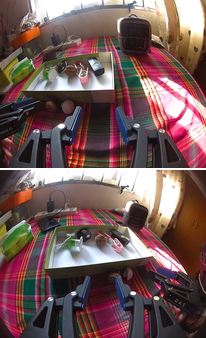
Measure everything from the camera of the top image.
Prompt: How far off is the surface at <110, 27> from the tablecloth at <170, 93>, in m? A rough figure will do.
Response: Straight line: 0.55 metres.

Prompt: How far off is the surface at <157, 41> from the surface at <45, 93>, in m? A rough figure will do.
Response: Straight line: 0.50 metres.

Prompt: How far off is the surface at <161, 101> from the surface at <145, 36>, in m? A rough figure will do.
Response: Straight line: 0.21 metres.

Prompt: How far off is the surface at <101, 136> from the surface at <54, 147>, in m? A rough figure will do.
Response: Straight line: 0.09 metres.

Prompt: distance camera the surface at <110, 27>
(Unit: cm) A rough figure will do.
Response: Estimated at 52 centimetres.

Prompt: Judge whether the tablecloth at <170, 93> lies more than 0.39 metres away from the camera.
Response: Nope.

